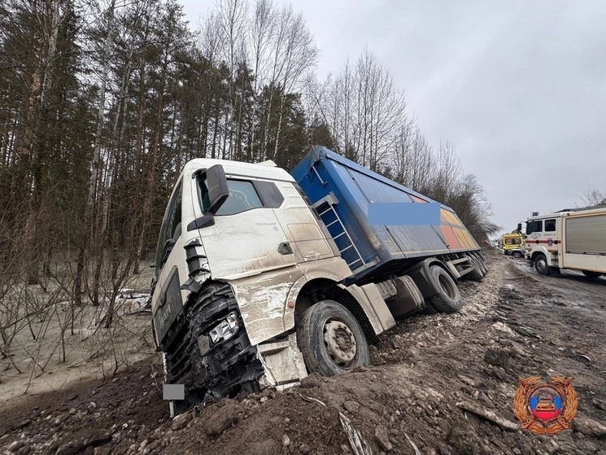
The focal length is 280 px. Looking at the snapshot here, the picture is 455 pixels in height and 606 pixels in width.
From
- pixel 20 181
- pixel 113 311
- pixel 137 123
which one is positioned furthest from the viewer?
pixel 137 123

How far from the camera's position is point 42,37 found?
23.6ft

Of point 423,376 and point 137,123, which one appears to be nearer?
point 423,376

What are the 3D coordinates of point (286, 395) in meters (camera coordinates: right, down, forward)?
(-0.11, 1.10, 1.82)

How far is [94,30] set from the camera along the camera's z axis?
8237 mm

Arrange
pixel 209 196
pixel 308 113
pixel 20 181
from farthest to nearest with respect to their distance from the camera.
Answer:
pixel 308 113, pixel 20 181, pixel 209 196

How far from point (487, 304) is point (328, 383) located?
571 centimetres

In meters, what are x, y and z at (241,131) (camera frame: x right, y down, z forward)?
(-2.91, -4.59, 13.25)

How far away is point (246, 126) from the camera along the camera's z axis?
13.5 meters

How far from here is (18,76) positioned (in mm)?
6425

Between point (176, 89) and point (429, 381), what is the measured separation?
12573 millimetres

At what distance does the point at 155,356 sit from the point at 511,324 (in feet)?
18.9

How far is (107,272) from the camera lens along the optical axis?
4882 millimetres

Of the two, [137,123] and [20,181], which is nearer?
[20,181]

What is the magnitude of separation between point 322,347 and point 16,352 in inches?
202

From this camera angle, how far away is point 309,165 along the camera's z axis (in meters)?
4.38

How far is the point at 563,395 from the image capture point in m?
2.34

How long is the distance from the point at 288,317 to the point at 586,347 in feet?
14.0

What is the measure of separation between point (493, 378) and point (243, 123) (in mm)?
13383

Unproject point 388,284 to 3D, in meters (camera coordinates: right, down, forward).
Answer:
(1.27, 0.85, 4.15)

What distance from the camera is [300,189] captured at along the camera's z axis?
3.61 meters

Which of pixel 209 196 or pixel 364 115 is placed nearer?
pixel 209 196

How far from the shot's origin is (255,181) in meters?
3.07
